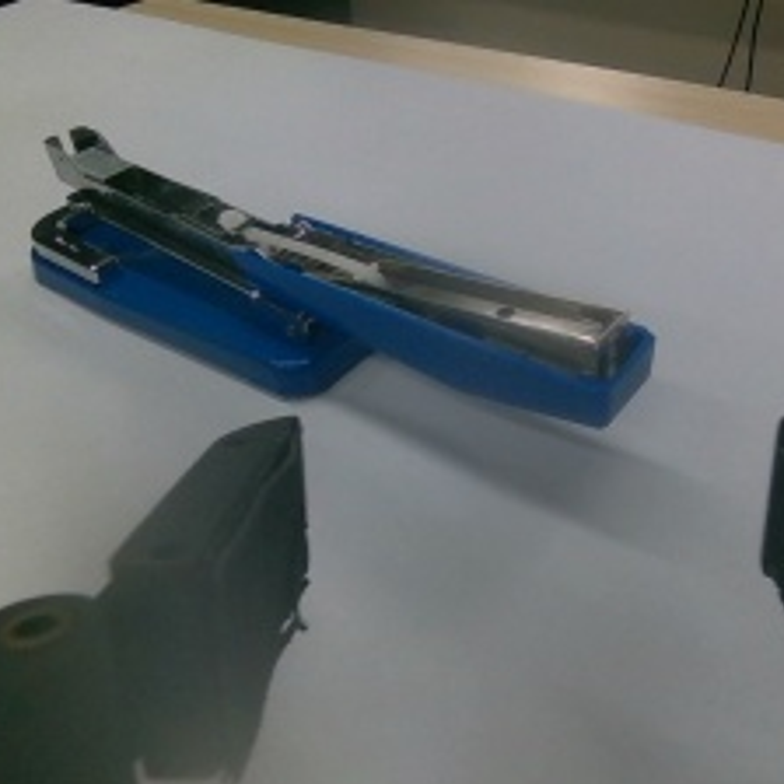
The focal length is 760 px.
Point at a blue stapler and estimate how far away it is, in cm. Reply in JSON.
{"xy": [274, 299], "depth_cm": 20.6}
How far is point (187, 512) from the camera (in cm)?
7.6
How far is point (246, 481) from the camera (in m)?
0.082
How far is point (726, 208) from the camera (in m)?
0.271
